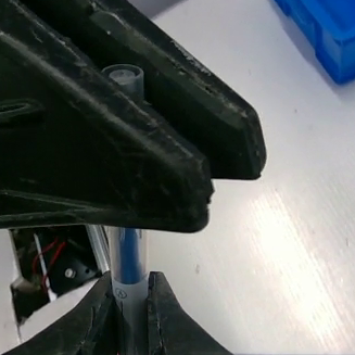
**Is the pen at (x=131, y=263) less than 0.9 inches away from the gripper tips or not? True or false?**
false

